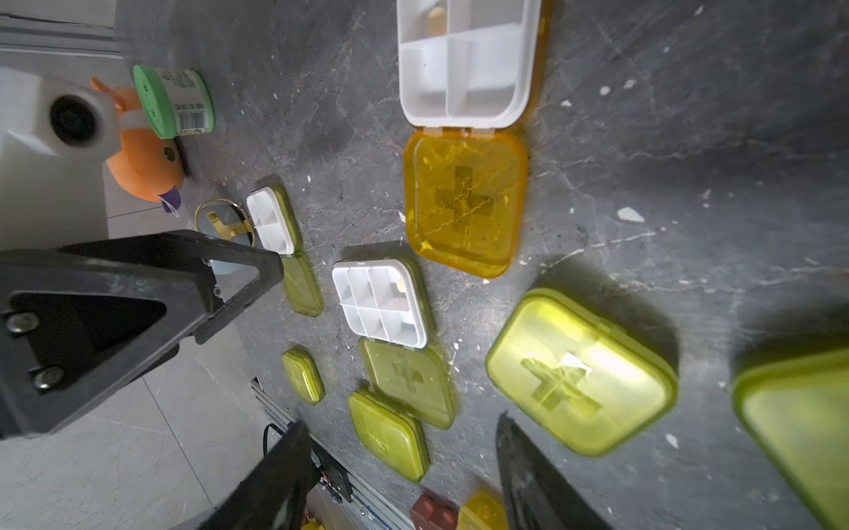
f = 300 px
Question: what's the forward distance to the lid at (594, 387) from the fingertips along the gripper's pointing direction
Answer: approx. 1.7 inches

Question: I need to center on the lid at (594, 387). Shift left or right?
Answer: right

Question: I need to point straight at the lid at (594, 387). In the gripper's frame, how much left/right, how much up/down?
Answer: right 3.5 inches, then down 1.0 inches

